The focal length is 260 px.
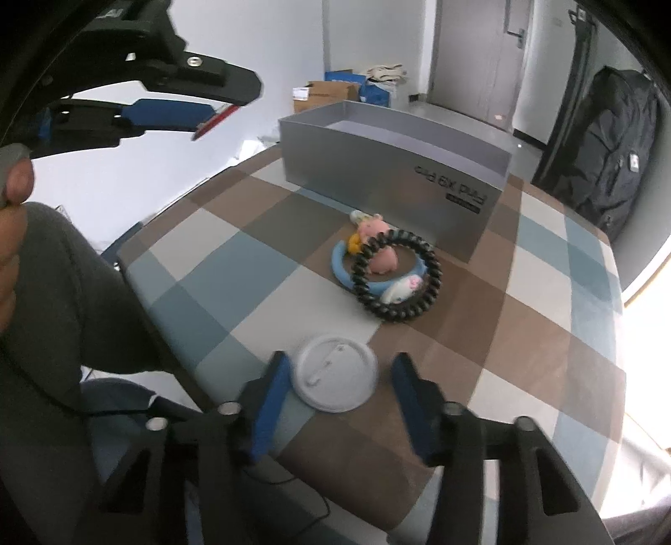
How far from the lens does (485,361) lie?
0.126 m

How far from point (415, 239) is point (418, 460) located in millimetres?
115

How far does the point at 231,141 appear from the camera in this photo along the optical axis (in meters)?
0.880

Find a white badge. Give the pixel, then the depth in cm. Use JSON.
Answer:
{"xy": [334, 373], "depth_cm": 11.5}

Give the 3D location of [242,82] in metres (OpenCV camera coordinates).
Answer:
(-0.043, -0.090, 0.078)

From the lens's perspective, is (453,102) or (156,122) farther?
(453,102)

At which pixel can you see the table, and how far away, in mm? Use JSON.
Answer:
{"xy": [545, 348], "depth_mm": 127}

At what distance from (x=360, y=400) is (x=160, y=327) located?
0.129 m

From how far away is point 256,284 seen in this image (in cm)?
15.5

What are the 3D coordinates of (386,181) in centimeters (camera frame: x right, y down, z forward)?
(3.0, -7.6, 16.5)

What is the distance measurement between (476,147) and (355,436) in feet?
0.782

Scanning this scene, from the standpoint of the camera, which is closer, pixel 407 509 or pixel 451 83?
pixel 407 509

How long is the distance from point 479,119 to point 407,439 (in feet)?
8.682

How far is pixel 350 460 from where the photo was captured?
3.81 inches

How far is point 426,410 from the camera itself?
0.075 meters

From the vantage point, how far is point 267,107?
2.955 feet

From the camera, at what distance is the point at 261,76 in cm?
76.6

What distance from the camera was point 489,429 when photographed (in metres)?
0.066

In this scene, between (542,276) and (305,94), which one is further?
(305,94)
